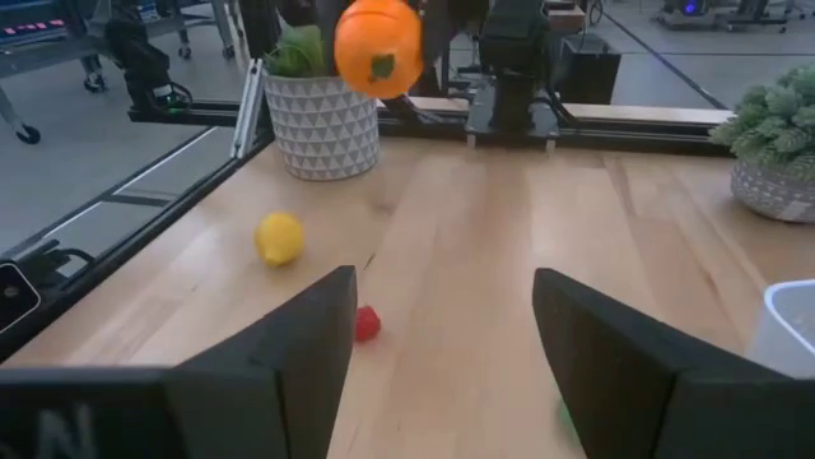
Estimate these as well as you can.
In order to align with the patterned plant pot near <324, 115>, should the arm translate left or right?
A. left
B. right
A.

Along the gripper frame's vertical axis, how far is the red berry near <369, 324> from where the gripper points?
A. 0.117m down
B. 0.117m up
A.

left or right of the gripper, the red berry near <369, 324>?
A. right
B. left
B.

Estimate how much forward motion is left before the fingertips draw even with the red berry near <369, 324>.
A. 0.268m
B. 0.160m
B.

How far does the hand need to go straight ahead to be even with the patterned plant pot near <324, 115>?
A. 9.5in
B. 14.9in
B.

